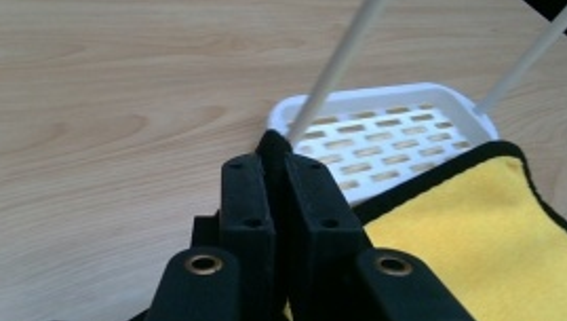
the spot at [47, 125] depth from viewpoint (cm)	21.4
closer: the spot at [275, 184] or the spot at [1, 108]	spot at [275, 184]
3D dist the spot at [47, 125] to the spot at [458, 72] (cm)	32.8
d(the spot at [275, 184], the spot at [289, 60]) (cm)	23.9
the spot at [51, 53] depth from viewpoint (cm)	24.6
depth to the spot at [289, 60] (cm)	32.7
distance camera to the spot at [458, 72] (cm)	40.4
